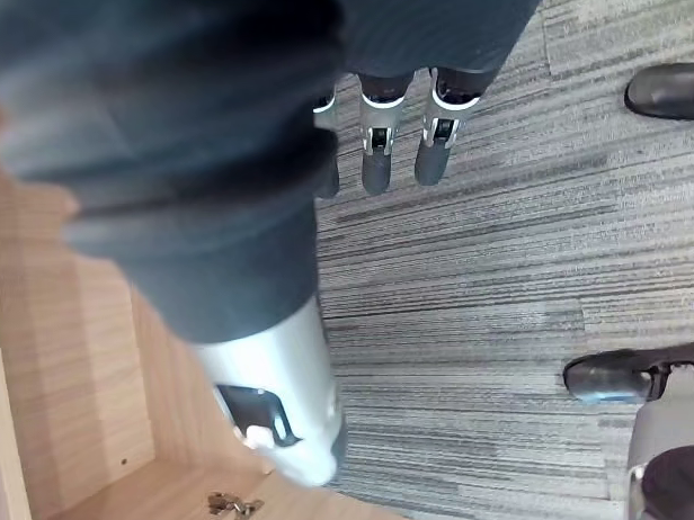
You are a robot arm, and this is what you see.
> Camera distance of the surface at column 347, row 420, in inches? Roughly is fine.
Depth: 27 inches.
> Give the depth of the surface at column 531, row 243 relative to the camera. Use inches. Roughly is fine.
It's 21 inches away.
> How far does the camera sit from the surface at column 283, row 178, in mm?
51 millimetres, roughly.
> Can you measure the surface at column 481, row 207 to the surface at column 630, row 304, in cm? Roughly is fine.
approx 24 centimetres
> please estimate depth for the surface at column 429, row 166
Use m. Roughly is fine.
Approximately 0.17 metres.
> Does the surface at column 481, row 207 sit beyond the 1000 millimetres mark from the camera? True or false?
False
